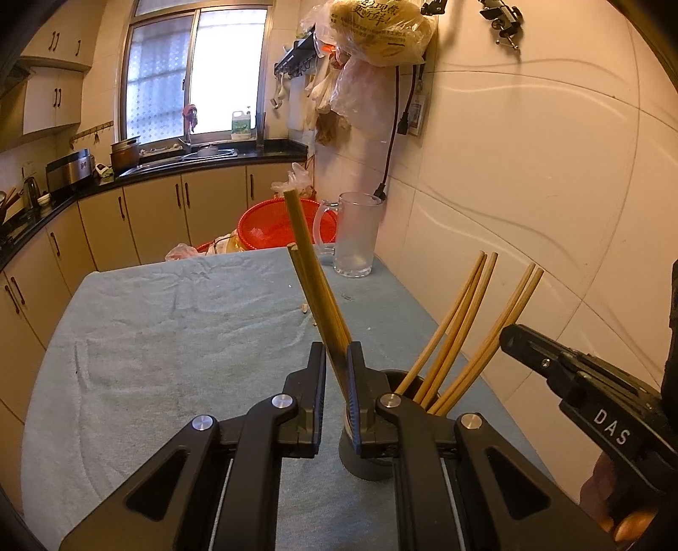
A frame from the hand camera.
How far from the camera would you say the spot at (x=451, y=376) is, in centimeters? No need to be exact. 33 cm
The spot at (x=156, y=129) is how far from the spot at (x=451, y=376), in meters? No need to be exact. 2.25 m
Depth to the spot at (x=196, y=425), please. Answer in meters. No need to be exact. 0.06 m
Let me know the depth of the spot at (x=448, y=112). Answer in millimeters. 420 mm
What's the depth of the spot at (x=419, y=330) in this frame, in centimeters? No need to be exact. 40 cm
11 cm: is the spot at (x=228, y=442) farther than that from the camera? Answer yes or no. no
